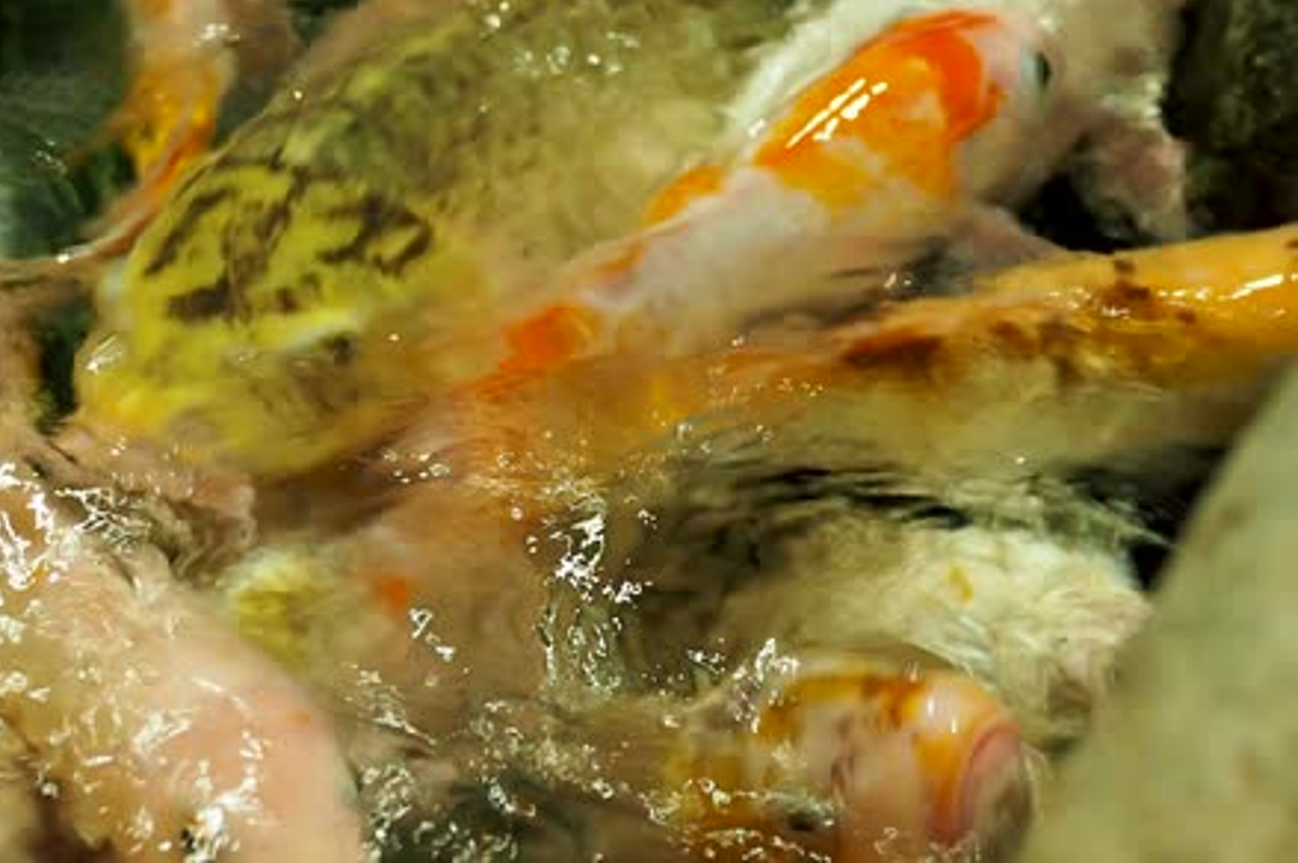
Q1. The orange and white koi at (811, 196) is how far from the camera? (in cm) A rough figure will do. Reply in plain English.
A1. Measured from the camera, the orange and white koi at (811, 196) is 112 centimetres away.

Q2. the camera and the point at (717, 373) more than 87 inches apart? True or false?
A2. false

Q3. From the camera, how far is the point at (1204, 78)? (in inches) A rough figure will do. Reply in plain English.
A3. The point at (1204, 78) lies at roughly 47 inches from the camera.

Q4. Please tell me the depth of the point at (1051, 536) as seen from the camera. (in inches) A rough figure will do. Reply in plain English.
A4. The z-distance from the camera to the point at (1051, 536) is 42 inches.

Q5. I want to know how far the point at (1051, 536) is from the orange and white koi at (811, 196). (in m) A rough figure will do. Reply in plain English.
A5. As the crow flies, the point at (1051, 536) to the orange and white koi at (811, 196) is 0.17 metres.

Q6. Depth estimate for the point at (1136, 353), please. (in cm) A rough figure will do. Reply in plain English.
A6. In this image, the depth of the point at (1136, 353) is roughly 104 centimetres.

